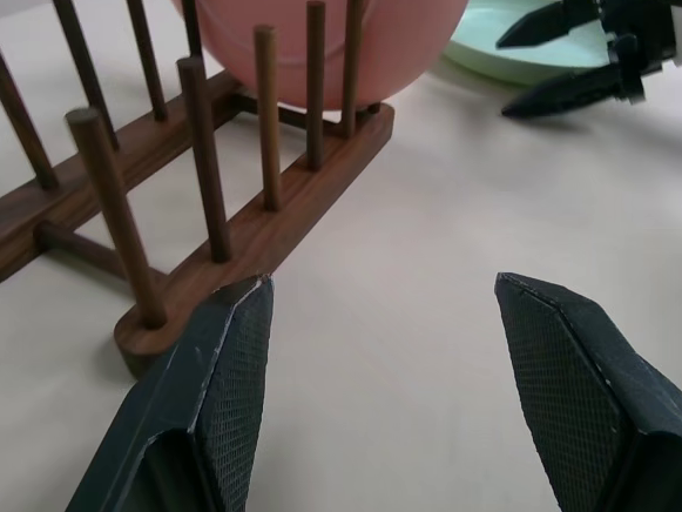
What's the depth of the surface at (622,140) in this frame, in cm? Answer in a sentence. The surface at (622,140) appears at a camera distance of 31.5 cm.
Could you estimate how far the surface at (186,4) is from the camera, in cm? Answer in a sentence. The photo places the surface at (186,4) at a depth of 25.2 cm.
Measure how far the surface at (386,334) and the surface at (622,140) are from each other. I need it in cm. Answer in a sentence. Going straight from the surface at (386,334) to the surface at (622,140) covers 24.6 cm.
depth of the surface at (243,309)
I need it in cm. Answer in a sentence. From the lens, the surface at (243,309) is about 8.2 cm away.
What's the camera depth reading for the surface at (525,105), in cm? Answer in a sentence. From the viewpoint of this photo, the surface at (525,105) is 31.9 cm away.
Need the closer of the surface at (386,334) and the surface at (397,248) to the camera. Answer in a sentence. The nearer to the camera, of the surface at (386,334) and the surface at (397,248), is the surface at (386,334).
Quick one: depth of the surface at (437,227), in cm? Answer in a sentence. In this image, the depth of the surface at (437,227) is roughly 23.6 cm.
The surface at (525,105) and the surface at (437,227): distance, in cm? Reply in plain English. Straight-line distance, the surface at (525,105) to the surface at (437,227): 14.6 cm.
